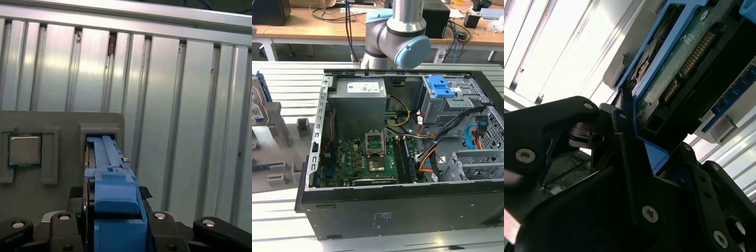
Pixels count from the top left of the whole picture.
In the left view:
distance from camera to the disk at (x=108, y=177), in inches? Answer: ~5 in
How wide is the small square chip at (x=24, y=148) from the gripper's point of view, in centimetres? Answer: ~3 cm
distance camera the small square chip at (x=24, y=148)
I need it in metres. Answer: ~0.28 m
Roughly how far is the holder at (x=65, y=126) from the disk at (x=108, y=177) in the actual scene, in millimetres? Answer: ~172 mm
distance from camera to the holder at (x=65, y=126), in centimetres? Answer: ~29 cm
